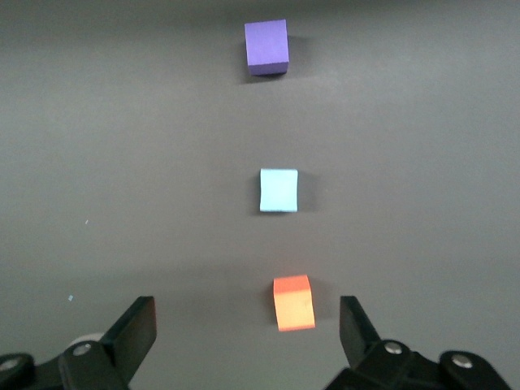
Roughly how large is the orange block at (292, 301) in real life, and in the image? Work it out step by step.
Actual size ≈ 8.5 cm
Edge pixels: (290, 277), (296, 329)
Size in pixels = √((296 − 290)² + (329 − 277)²) = 52 px
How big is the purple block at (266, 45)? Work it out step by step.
Actual size ≈ 7.7 cm
Edge pixels: (265, 21), (269, 74)
Size in pixels = √((269 − 265)² + (74 − 21)²) = 53 px
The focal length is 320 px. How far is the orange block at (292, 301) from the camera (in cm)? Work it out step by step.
Depth = focal length × actual size ÷ size in pixels = 320 × 8.5 ÷ 52 = 52.3 cm
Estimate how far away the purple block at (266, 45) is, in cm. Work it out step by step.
Depth = focal length × actual size ÷ size in pixels = 320 × 7.7 ÷ 53 = 46.5 cm
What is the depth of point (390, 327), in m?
0.574
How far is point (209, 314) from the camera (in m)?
0.583
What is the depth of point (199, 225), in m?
0.560
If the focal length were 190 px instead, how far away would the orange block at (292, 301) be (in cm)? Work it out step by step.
Depth = focal length × actual size ÷ size in pixels = 190 × 8.5 ÷ 52 = 31.1 cm
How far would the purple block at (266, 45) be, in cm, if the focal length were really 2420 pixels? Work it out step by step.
Depth = focal length × actual size ÷ size in pixels = 2420 × 7.7 ÷ 53 = 351.6 cm
